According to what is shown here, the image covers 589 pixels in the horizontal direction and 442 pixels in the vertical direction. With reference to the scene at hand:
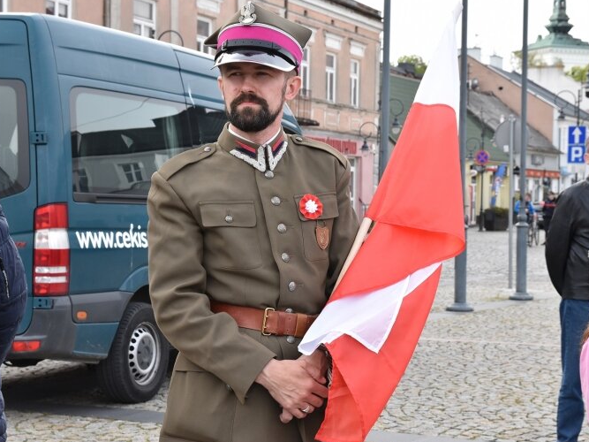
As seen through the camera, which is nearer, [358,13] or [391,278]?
[391,278]

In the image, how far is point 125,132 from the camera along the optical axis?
26.2 feet

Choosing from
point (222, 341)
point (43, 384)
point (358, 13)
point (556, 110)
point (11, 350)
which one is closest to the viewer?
point (222, 341)

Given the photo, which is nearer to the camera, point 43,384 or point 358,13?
point 43,384

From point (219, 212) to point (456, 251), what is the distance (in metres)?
0.78

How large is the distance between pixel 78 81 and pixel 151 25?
18.4m

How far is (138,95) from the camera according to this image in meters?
8.12

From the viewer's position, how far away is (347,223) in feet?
10.8

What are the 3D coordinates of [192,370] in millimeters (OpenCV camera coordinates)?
(-283, 418, 3038)

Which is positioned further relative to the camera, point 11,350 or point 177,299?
point 11,350

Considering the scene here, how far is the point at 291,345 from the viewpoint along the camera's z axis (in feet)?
10.1

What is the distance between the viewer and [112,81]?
781 cm

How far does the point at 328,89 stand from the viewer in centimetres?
3380

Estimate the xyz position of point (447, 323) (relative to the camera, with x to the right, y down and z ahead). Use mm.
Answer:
(1851, 1236, 13160)

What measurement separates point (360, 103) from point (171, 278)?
3319cm

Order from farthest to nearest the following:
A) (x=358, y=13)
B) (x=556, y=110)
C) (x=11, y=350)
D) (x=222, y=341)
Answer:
(x=556, y=110), (x=358, y=13), (x=11, y=350), (x=222, y=341)

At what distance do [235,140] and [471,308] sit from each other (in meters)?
11.7

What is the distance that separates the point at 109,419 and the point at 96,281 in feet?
3.08

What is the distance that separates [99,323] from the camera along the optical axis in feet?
24.5

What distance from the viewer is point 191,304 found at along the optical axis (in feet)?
9.56

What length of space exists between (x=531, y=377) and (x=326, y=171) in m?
6.16

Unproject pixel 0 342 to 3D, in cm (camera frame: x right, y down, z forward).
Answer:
(-97, 40, 360)

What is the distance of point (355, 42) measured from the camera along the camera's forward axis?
35.2m
